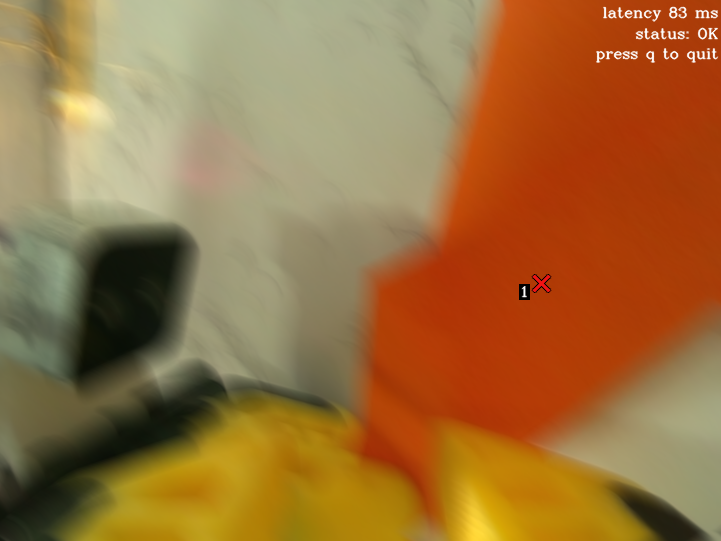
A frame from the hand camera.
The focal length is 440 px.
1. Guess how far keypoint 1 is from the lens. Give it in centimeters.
About 9.2cm.
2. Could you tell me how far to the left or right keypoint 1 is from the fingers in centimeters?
Right 3.7cm.
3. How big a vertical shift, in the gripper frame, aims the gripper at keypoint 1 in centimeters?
Up 3.1cm.
